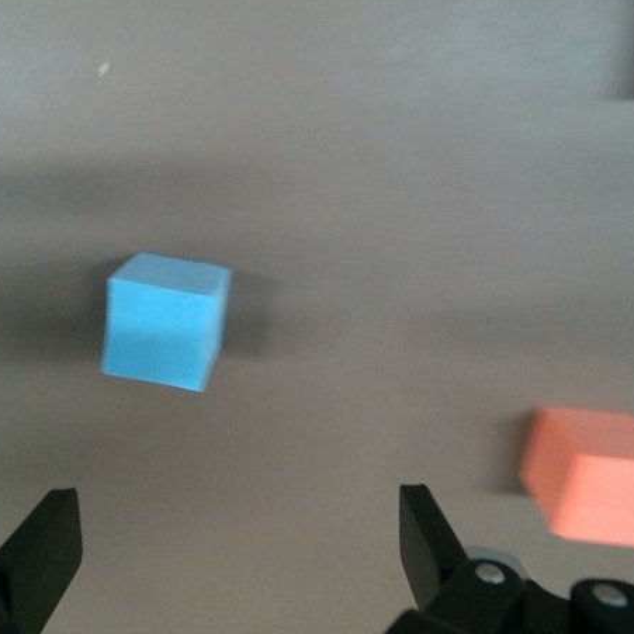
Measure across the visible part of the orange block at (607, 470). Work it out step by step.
True span ≈ 8.4 cm
Edge pixels: (599, 541), (615, 414)
Span in pixels = √((615 - 599)² + (541 - 414)²) = 128 px
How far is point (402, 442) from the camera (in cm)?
38.8
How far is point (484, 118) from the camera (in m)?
0.316
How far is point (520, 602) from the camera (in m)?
0.097
